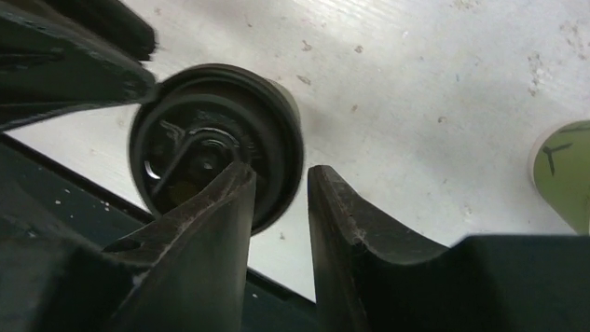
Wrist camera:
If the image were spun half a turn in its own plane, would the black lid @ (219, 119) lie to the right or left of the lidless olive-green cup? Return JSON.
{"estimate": "right"}
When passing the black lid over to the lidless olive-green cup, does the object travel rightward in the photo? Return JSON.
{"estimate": "yes"}
